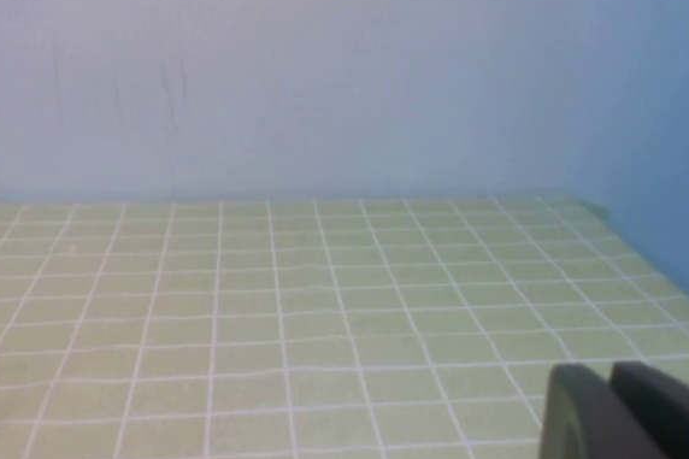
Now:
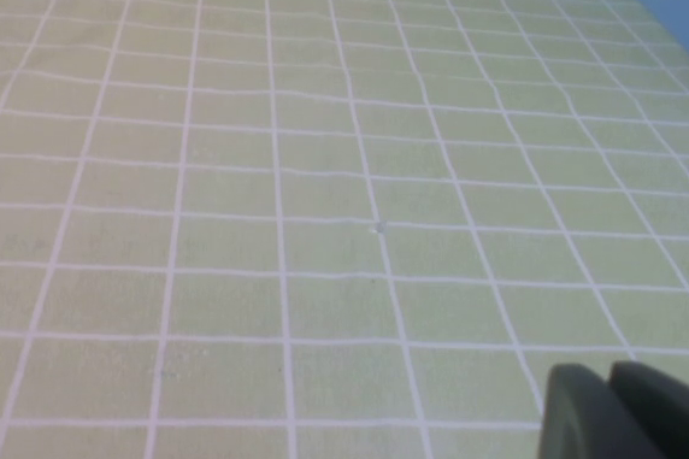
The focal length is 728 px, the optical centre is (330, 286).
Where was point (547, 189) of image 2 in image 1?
hidden
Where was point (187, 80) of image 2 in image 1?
[208, 367]
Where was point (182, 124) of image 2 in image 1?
[205, 416]
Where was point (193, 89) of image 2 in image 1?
[214, 377]
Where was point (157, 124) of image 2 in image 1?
[182, 418]
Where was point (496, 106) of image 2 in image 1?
[496, 359]
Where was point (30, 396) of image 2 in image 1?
out of view
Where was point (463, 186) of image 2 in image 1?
[474, 448]
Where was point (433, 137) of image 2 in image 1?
[440, 399]
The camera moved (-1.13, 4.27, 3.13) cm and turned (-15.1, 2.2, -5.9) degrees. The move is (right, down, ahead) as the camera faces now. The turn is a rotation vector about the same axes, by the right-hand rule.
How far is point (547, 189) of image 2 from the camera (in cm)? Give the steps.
Match in image 1: hidden, so can't triangulate
Depth by eye ≈ 41.3 cm
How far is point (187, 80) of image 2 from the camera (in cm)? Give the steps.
Match in image 1: (208, 367)
Lens distortion: small
Corrected for the turn = (208, 367) rotated by (15.1, -2.2, 5.9) degrees = (180, 159)
Disparity in y = 159 − 80 = 79 px
Pixels from centre = 159 − 286 = -127 px
Depth = (focal length × move down − pixels from centre × move ahead) / disparity = (728 × 4.27 − (-127) × 3.13) / 79 = (3108.56 − (-397.51)) / 79 = 3506.07 / 79 = 44.4 cm
